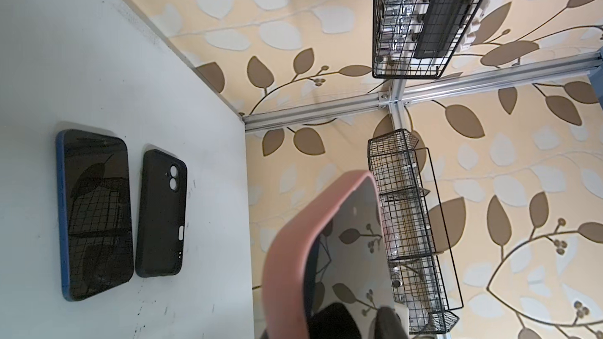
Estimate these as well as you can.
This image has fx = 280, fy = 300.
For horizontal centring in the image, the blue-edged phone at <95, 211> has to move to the right.
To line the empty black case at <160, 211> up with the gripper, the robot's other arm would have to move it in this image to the right.
